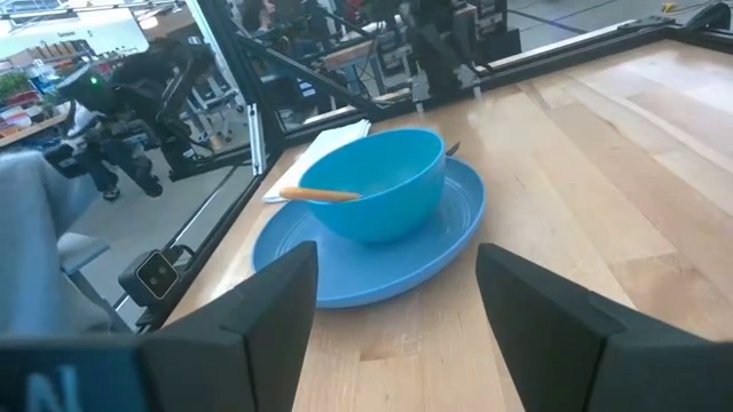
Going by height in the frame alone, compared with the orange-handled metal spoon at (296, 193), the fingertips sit lower.
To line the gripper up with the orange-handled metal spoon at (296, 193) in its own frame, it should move 6.2 cm left and 2.9 cm down.
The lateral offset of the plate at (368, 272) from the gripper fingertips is 1.2 cm left.
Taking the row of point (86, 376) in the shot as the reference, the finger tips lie above it.
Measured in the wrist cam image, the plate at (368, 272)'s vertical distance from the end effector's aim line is 12.3 cm down.
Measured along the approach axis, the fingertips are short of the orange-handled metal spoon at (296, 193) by 15.6 cm.
